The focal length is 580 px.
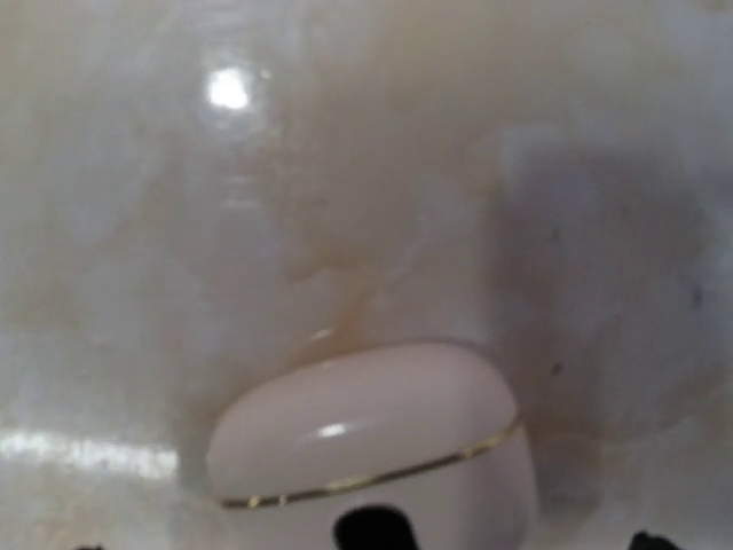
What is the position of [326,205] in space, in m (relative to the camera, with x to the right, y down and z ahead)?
(-0.006, -0.012, 0.103)

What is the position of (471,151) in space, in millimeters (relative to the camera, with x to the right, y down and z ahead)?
(19, -22, 100)

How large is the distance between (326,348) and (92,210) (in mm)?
53

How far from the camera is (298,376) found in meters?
0.10

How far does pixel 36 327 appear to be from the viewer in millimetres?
111

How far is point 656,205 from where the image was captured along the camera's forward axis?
99 millimetres

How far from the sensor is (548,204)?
0.10m

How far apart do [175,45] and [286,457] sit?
76 mm

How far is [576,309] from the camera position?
103 millimetres

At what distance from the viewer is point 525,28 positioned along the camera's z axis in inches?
3.79

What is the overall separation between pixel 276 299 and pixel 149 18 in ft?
0.19

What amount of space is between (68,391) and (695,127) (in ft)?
0.44

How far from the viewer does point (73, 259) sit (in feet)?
0.36

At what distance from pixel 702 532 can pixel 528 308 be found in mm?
65

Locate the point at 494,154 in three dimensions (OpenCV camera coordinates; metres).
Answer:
(0.023, -0.021, 0.100)

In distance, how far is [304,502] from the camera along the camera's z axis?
0.09 m

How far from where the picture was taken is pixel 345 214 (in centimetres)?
10.3

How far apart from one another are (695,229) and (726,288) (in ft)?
0.04
